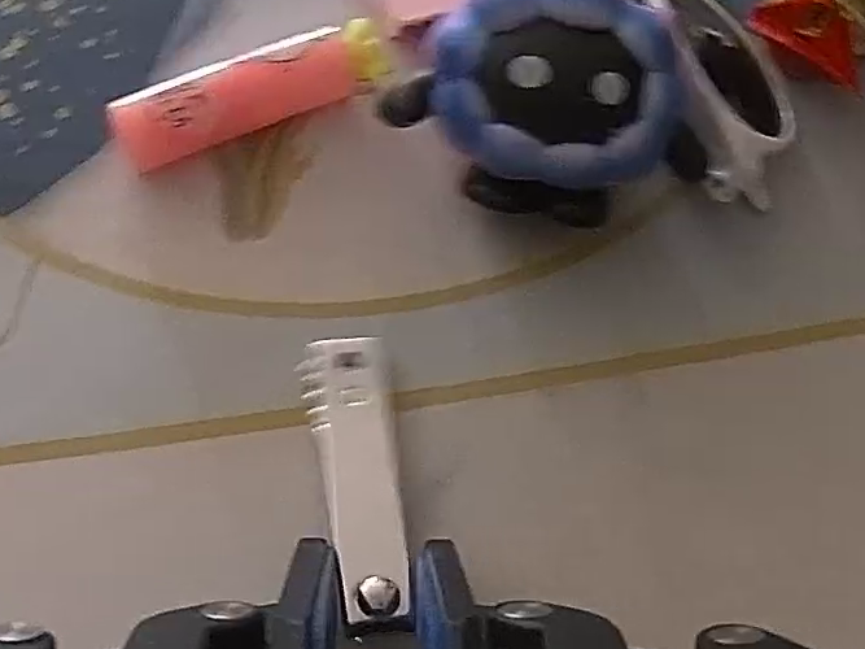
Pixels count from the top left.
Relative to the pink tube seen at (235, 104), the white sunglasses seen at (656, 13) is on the right in the image.
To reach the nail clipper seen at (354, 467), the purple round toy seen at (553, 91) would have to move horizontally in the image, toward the left.
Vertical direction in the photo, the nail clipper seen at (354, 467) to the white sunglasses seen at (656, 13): up.
